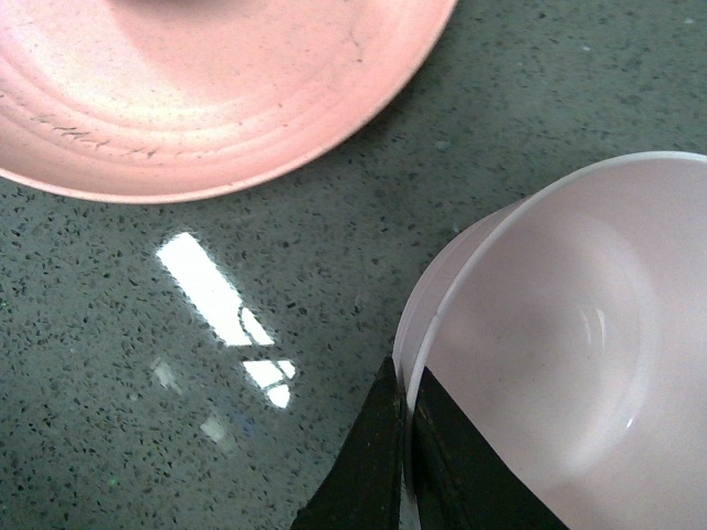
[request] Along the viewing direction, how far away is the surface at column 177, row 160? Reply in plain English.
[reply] 0.162 meters from the camera.
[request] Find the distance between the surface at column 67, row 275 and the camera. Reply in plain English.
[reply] The surface at column 67, row 275 sits about 0.166 meters away.
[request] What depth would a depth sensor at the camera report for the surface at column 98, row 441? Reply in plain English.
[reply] It's about 0.165 meters away.
